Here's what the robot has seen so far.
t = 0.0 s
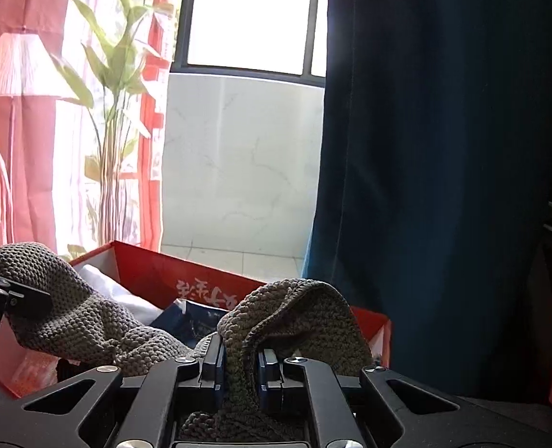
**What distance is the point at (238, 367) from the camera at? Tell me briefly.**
About 119 mm from the camera.

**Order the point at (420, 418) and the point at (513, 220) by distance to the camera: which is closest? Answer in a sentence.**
The point at (420, 418) sits closer.

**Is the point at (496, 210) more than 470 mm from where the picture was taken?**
no

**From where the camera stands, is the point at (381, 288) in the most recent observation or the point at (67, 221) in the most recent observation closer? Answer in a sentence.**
The point at (381, 288) in the most recent observation is closer to the camera.

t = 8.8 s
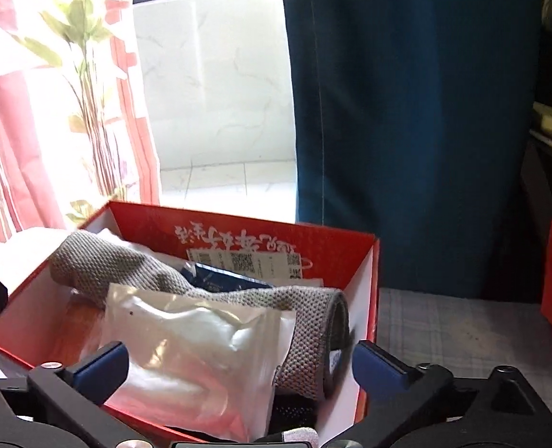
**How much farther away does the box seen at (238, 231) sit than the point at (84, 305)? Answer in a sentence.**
It's 65 mm deeper.

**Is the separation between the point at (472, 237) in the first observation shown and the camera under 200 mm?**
no

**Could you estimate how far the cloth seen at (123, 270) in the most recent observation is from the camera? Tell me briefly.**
319 mm.

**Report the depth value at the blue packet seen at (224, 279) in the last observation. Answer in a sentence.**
That's 327 mm.

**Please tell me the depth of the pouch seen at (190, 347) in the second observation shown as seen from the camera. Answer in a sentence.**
It's 253 mm away.

